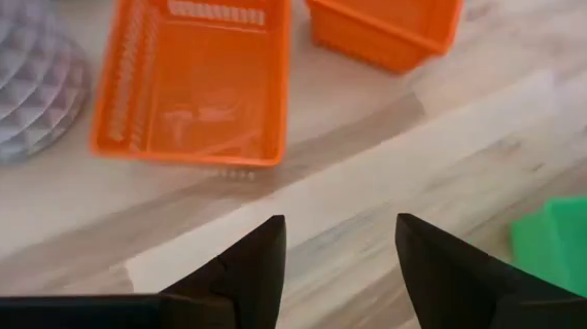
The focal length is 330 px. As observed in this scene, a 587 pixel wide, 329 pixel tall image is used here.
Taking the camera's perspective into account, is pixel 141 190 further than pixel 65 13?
No

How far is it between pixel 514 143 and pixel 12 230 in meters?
0.402

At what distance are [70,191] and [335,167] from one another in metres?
0.194

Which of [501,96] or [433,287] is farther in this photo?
[501,96]

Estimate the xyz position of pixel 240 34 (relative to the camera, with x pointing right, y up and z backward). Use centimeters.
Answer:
(-4.5, 11.2, -29.2)

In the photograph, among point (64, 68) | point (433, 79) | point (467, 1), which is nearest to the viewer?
point (64, 68)

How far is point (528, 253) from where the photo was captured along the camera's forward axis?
24.2cm

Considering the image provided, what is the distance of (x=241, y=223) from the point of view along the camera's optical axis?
0.248 metres

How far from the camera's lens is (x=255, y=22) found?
11.34 inches

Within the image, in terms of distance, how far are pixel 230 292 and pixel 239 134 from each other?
215 millimetres

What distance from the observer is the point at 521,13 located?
0.342m

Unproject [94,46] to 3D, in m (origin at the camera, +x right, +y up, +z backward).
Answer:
(-0.159, 0.094, -0.275)

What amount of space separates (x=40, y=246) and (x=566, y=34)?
515mm

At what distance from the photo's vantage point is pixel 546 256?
222 millimetres

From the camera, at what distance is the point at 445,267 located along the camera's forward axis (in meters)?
0.071

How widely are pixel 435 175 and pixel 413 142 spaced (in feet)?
0.110

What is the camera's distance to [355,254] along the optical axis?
0.824 feet

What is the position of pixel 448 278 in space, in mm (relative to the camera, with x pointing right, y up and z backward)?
(34, -25, -70)

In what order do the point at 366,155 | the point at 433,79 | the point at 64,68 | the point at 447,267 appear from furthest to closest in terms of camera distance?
1. the point at 433,79
2. the point at 366,155
3. the point at 64,68
4. the point at 447,267

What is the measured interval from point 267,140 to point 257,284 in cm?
19.5

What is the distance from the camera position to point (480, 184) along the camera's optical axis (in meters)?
0.280

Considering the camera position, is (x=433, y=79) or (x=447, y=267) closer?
(x=447, y=267)

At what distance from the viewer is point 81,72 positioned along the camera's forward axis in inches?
9.92
